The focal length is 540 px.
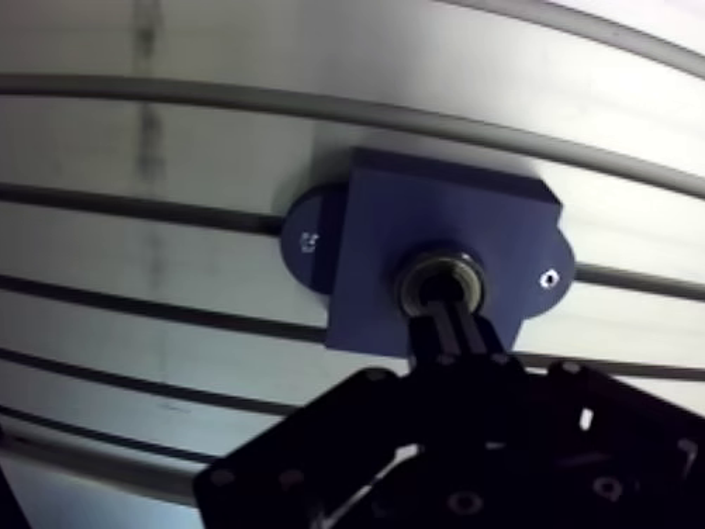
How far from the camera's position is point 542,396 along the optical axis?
0.114 metres

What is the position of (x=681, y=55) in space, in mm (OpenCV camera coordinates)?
(132, -84, 176)

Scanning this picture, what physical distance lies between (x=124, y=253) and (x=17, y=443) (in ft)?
0.597

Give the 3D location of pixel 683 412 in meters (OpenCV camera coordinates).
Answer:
(0.079, 0.035, 0.108)

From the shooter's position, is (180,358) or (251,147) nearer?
(251,147)

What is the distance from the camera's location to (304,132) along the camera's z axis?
0.194 m

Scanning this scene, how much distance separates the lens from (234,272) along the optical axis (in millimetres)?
223

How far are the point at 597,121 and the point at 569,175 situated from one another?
0.024 m

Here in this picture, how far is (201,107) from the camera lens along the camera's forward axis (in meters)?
0.189

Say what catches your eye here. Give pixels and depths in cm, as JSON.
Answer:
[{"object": "bearing", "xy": [441, 279], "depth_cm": 18.5}, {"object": "housing", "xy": [384, 232], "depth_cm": 18.5}]

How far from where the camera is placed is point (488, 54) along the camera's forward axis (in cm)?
17.7

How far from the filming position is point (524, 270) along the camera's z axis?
0.191m

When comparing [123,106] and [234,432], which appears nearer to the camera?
[123,106]

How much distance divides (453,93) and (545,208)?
0.052 metres

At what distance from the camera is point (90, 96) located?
187 millimetres

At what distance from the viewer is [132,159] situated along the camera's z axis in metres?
0.199

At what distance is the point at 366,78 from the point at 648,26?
0.110m

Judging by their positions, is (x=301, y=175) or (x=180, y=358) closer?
(x=301, y=175)
